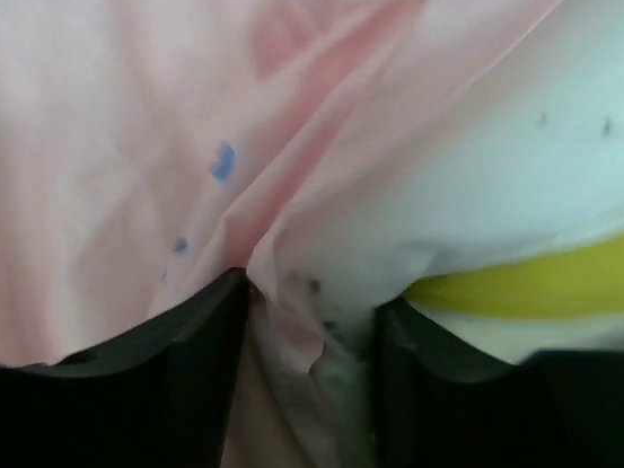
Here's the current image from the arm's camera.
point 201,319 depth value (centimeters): 10
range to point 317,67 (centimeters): 15
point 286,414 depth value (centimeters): 12
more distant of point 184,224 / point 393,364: point 184,224
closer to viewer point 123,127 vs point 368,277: point 368,277
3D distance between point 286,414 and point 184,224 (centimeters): 7
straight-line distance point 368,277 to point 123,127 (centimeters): 11
